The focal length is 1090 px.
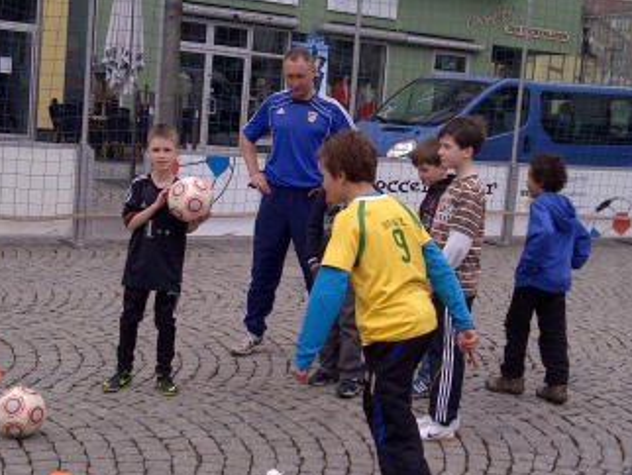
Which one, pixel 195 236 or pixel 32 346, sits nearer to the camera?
pixel 32 346

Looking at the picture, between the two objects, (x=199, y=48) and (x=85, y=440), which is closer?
(x=85, y=440)

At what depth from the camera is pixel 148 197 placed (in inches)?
244

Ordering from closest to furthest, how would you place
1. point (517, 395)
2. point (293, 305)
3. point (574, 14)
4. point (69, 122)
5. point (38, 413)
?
point (38, 413), point (517, 395), point (293, 305), point (69, 122), point (574, 14)

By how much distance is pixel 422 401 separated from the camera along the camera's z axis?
21.4 feet

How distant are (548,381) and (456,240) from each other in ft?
4.82

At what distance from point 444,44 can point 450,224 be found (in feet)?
32.3

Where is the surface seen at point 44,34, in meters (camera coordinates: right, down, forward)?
(-2.71, -2.03, 10.99)

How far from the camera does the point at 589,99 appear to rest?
45.7ft

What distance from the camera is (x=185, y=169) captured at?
11.1 metres

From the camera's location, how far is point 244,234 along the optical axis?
39.0 ft

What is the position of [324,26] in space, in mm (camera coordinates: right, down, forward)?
(97, -2271, 11776)

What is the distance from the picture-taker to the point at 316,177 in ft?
23.2

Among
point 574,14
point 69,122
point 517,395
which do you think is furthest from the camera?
point 574,14

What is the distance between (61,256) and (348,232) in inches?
271

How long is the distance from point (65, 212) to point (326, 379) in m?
4.97

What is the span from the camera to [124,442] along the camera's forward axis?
17.9 ft

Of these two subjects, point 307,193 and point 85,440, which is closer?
point 85,440

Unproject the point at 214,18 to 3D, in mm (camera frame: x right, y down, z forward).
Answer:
(-1552, -3367, 16880)

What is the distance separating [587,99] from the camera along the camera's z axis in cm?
1393

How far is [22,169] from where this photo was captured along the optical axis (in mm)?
10633

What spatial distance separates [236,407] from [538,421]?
5.71 ft

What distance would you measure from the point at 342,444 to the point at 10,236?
614 cm
